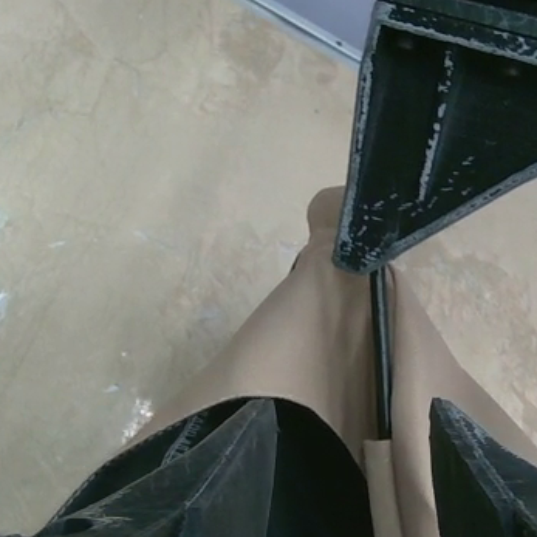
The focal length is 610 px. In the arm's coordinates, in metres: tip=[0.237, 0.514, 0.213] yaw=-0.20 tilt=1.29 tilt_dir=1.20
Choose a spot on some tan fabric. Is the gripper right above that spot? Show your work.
Tan fabric: pixel (302, 350)
Where the gripper would land: (169, 496)
Offset right in the image ~ 0.012 m
Offset up in the image ~ 0.038 m
Image right, in the arm's axes = (cos(yaw), sin(yaw)) = (cos(-0.20), sin(-0.20)) = (0.980, -0.199)
Image up, in the arm's axes = (-sin(yaw), cos(yaw)) = (0.199, 0.980)
Move = offset right * image right + offset up * image up = 0.012 * (0.980, -0.199) + 0.038 * (0.199, 0.980) = (0.019, 0.035) m
New position = tip + move = (0.237, 0.514) + (0.019, 0.035) = (0.256, 0.549) m
Length of the move = sqrt(0.019**2 + 0.035**2) = 0.040 m
Lined up (within 0.02 m)? 0.040 >= 0.02, so no
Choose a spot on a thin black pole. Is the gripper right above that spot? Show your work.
Thin black pole: pixel (378, 280)
Where the gripper would land: (169, 496)
Offset right in the image ~ 0.031 m
Offset up in the image ~ 0.061 m
Image right, in the arm's axes = (cos(yaw), sin(yaw)) = (cos(-0.20), sin(-0.20)) = (0.980, -0.199)
Image up, in the arm's axes = (-sin(yaw), cos(yaw)) = (0.199, 0.980)
Move = offset right * image right + offset up * image up = 0.031 * (0.980, -0.199) + 0.061 * (0.199, 0.980) = (0.043, 0.054) m
New position = tip + move = (0.237, 0.514) + (0.043, 0.054) = (0.280, 0.568) m
Length of the move = sqrt(0.043**2 + 0.054**2) = 0.069 m
Lined up (within 0.02 m)? 0.069 >= 0.02, so no
